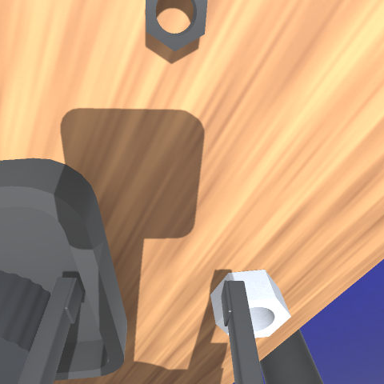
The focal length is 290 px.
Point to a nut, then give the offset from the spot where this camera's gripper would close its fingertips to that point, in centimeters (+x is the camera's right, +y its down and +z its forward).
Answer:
(257,297), offset (4.8, 0.6, 0.7)

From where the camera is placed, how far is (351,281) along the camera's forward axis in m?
0.160

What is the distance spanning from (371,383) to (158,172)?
2576mm

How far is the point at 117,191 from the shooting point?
11.4 centimetres

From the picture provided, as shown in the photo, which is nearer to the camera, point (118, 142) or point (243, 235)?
point (118, 142)

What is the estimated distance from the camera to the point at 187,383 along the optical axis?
0.684 feet

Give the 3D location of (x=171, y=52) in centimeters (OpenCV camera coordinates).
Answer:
(-0.6, -4.3, 8.8)

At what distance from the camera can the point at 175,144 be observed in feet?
0.345

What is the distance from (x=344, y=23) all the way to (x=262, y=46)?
0.025m

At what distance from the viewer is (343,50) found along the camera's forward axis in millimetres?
94

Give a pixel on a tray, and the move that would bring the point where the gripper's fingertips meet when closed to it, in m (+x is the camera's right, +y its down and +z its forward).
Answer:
(27, 245), offset (-0.053, -0.020, -0.007)

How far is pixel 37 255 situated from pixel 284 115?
0.384 ft

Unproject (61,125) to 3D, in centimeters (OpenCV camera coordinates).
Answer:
(-4.5, -2.3, 9.7)

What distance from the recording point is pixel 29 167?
97 mm

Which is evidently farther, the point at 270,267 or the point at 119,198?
the point at 270,267

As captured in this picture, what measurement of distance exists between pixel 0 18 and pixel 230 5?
65 millimetres

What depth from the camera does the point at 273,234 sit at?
135 millimetres

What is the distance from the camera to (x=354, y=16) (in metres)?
0.089

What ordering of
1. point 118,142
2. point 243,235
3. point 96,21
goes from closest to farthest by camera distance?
point 96,21 < point 118,142 < point 243,235
